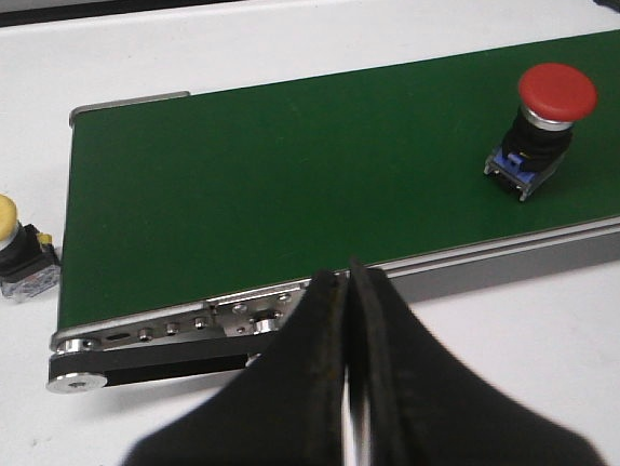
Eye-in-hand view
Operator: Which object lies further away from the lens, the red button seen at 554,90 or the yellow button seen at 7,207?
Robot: yellow button
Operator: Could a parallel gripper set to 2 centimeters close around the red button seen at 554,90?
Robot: no
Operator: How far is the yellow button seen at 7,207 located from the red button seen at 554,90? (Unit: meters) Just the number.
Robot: 0.311
